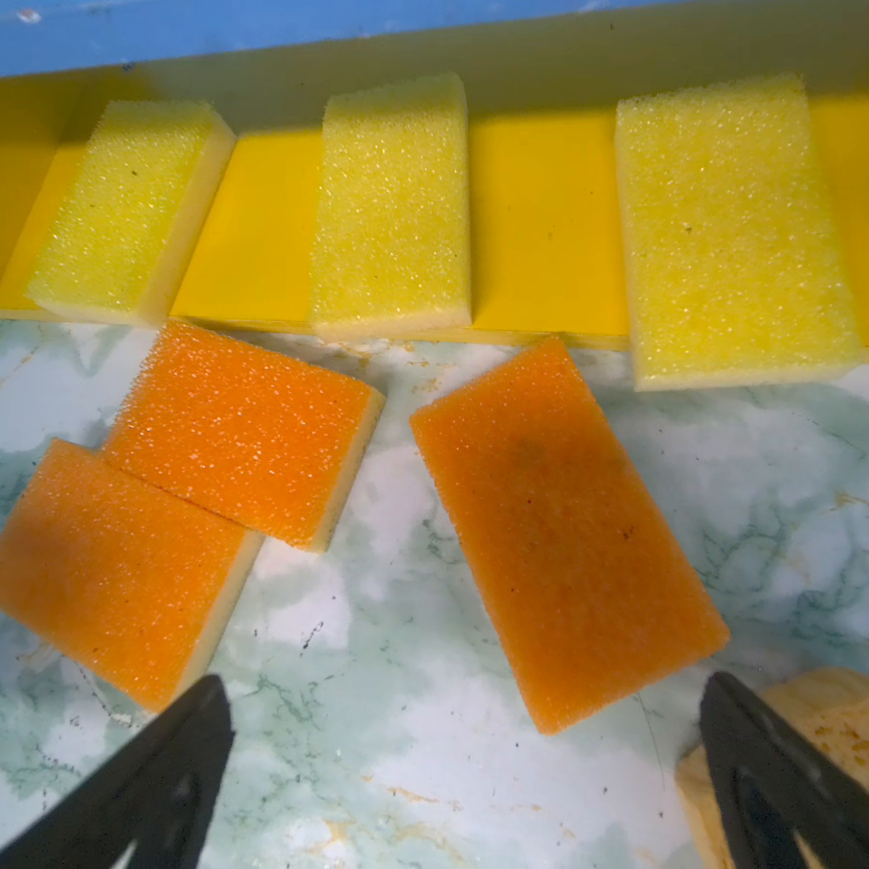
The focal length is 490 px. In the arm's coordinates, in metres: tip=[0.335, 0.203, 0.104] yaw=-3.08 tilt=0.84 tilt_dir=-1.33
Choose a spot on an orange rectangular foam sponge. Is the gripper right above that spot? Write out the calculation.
Orange rectangular foam sponge: at (601, 610)
Spot straight below the gripper: (497, 664)
Offset right in the picture: about 0.037 m
Offset up in the picture: about 0.018 m
Picture right, in the arm's axes = (cos(yaw), sin(yaw)) = (cos(-3.08), sin(-3.08)) = (-0.998, -0.062)
Picture up, in the arm's axes = (-sin(yaw), cos(yaw)) = (0.062, -0.998)
Move = offset right * picture right + offset up * picture up = 0.037 * (-0.998, -0.062) + 0.018 * (0.062, -0.998) = (-0.036, -0.020) m
New position = tip + move = (0.335, 0.203) + (-0.036, -0.020) = (0.299, 0.183) m
Distance to move = sqrt((-0.036)^2 + (-0.020)^2) = 0.041 m
Lined up (within 0.02 m)? 0.041 >= 0.02, so no
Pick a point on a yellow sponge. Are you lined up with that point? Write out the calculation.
Yellow sponge: at (741, 305)
Spot straight below the gripper: (497, 664)
Offset right in the picture: about 0.093 m
Offset up in the picture: about 0.112 m
Picture right, in the arm's axes = (cos(yaw), sin(yaw)) = (cos(-3.08), sin(-3.08)) = (-0.998, -0.062)
Picture up, in the arm's axes = (-sin(yaw), cos(yaw)) = (0.062, -0.998)
Move = offset right * picture right + offset up * picture up = 0.093 * (-0.998, -0.062) + 0.112 * (0.062, -0.998) = (-0.086, -0.118) m
New position = tip + move = (0.335, 0.203) + (-0.086, -0.118) = (0.249, 0.085) m
Distance to move = sqrt((-0.086)^2 + (-0.118)^2) = 0.146 m
Lined up (within 0.02 m)? 0.146 >= 0.02, so no
